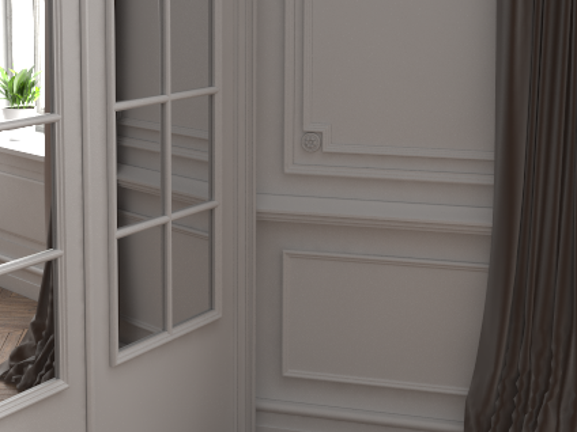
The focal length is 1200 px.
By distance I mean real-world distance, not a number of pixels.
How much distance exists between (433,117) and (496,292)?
54cm

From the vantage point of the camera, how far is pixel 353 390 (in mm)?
3816

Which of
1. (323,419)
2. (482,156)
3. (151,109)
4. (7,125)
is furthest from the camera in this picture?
(323,419)

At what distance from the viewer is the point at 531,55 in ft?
11.1

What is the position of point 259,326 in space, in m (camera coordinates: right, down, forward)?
(-0.10, 0.35, 3.85)

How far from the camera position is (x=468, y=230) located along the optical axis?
359 cm

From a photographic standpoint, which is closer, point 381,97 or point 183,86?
point 183,86

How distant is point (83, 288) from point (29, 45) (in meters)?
0.65

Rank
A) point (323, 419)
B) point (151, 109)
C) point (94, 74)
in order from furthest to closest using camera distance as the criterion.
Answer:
1. point (323, 419)
2. point (151, 109)
3. point (94, 74)

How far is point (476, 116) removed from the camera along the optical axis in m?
3.55

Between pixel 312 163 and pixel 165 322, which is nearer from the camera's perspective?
pixel 165 322

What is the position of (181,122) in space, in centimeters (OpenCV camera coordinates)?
(-30, -26, 331)

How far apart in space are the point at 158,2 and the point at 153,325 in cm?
88

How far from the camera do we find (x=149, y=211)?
3.23 meters

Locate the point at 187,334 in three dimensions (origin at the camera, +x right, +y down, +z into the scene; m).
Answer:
(-0.29, 0.34, 3.46)

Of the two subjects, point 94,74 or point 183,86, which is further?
point 183,86

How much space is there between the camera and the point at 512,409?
141 inches

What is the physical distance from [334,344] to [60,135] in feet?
4.28

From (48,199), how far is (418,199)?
1239 millimetres

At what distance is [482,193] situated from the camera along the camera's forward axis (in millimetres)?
3592

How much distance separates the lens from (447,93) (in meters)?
3.55

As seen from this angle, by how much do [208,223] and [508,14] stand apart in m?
1.03

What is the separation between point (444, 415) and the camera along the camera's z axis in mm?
3762
